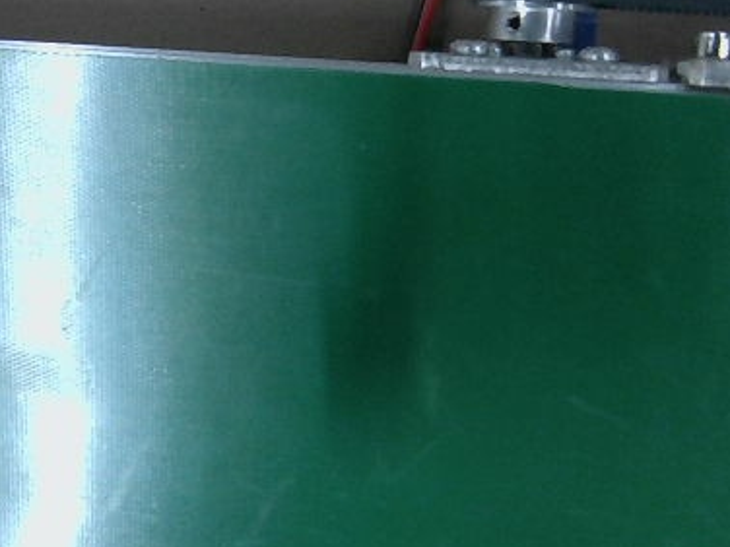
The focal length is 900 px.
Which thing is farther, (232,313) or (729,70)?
(232,313)

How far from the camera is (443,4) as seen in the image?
22.9 cm

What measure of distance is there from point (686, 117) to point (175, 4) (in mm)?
137

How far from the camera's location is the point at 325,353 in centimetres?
18.9

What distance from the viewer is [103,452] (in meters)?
0.199

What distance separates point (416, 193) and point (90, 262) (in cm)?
7.0

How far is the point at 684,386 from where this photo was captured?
0.600ft

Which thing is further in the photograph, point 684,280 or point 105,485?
point 105,485

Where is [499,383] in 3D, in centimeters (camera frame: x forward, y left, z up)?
(18.7, -2.8, -2.2)

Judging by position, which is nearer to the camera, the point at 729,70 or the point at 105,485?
the point at 729,70

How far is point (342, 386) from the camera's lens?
190 mm

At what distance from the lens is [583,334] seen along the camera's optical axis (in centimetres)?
18.2

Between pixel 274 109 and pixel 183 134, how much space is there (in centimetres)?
2.0

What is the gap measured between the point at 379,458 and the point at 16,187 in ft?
0.315

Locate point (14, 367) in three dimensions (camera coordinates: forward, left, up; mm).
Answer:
(195, 77, -21)

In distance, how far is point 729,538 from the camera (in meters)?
0.190

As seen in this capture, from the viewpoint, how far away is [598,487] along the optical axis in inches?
7.48

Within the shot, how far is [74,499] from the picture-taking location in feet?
0.663

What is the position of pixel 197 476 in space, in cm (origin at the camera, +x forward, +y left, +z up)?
(19.8, 3.7, -4.5)

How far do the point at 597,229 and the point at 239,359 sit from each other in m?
0.078
